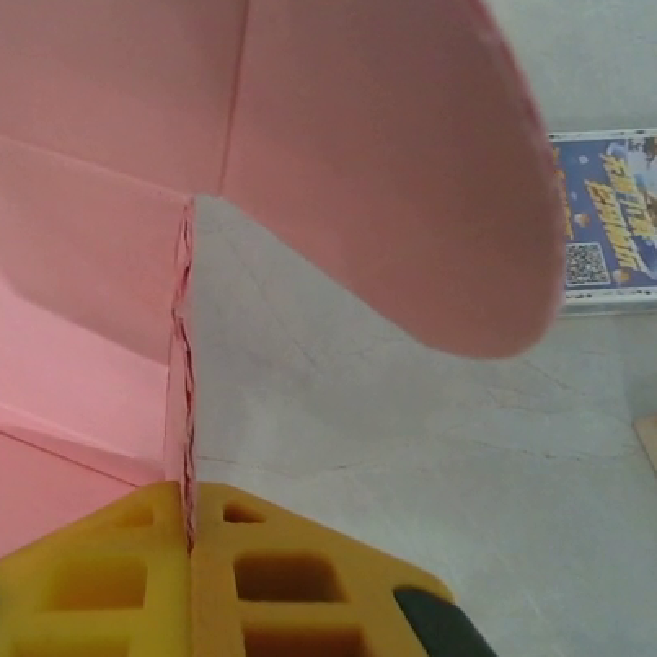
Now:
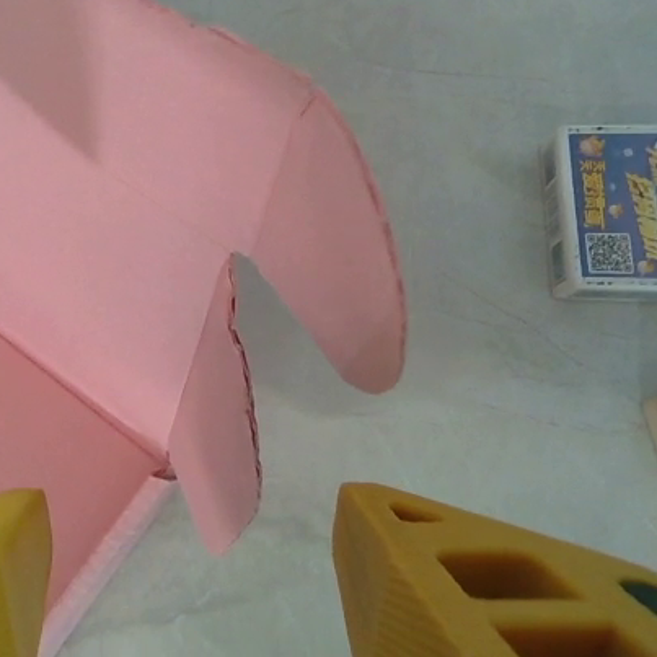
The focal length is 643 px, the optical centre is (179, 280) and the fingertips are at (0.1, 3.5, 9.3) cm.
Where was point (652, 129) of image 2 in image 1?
[602, 135]
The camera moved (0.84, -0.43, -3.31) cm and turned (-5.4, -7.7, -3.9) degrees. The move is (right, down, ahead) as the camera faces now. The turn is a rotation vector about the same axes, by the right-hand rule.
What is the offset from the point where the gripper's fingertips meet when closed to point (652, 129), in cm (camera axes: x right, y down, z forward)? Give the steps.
In image 1: (602, 135)
Lens distortion: small
Corrected for the turn = (602, 135) rotated by (5.4, 7.7, 3.9) degrees = (765, 86)
Parallax in x = 765 - 652 = 113 px
Pixels from centre = 765 - 179 = 586 px
Depth = (focal length * move right - pixels from centre * move ahead) / parallax = (643 * 0.84 - 586 * (-3.31)) / 113 = (540.12 - (-1939.66)) / 113 = 2479.78 / 113 = 21.9 cm
Right of the camera ~ 16.3 cm
Down from the camera ~ -5.2 cm
From the fingertips = (right, down, depth) - fingertips = (16.3, -5.2, 21.9) - (0.1, 3.5, 9.3) = (16.2, -8.7, 12.6) cm
Between the fingers? no
